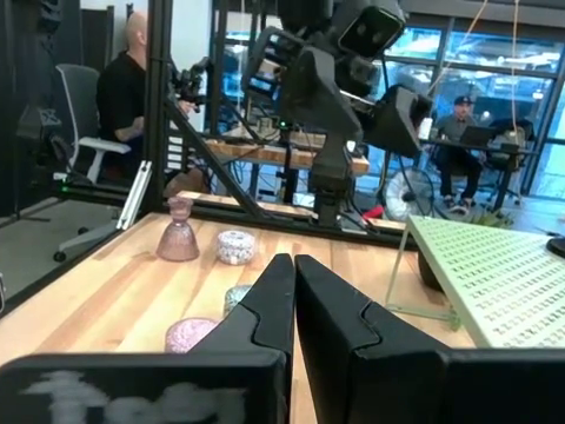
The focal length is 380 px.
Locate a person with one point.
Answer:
(131, 84)

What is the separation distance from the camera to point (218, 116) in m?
2.044

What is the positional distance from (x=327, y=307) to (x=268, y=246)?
0.619 m

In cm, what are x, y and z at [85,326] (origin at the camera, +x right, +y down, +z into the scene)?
(-21.8, 12.7, 40.8)

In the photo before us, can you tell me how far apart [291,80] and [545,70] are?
4688 millimetres

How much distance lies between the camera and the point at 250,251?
605 millimetres

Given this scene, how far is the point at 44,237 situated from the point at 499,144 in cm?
397.3

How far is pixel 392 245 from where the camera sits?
0.765 metres

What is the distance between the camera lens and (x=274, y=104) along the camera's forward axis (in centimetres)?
32.2

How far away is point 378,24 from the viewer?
0.324 m

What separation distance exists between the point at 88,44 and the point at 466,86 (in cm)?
368.6

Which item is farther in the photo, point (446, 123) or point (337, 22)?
point (446, 123)

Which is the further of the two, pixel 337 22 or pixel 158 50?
pixel 158 50

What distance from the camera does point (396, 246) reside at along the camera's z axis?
0.766 meters

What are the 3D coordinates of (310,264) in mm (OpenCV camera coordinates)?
(7, 13, 97)

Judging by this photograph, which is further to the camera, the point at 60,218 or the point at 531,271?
the point at 60,218

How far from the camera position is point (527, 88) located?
398.7 cm

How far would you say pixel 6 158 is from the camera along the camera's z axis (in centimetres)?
260.9
